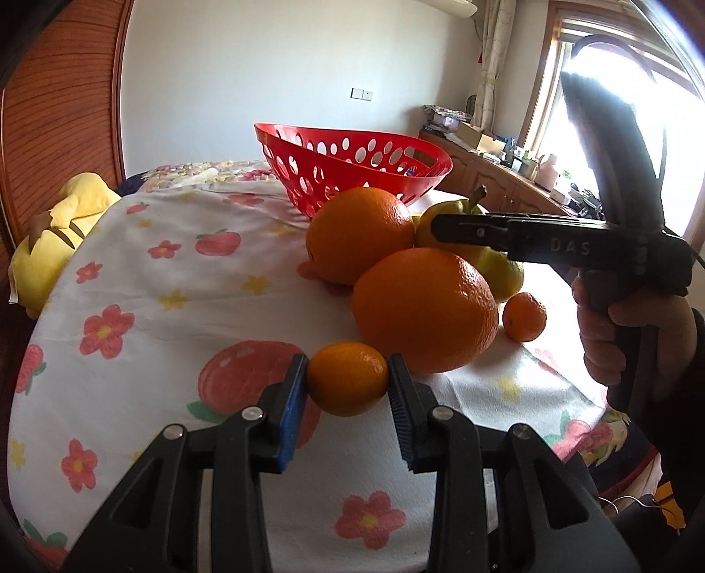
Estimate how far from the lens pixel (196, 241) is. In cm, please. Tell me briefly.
I'd say 24.1 centimeters.
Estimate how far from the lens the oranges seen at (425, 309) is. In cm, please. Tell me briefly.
I'd say 13.3 centimeters.
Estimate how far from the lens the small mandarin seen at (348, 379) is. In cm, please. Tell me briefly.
I'd say 9.8 centimeters.
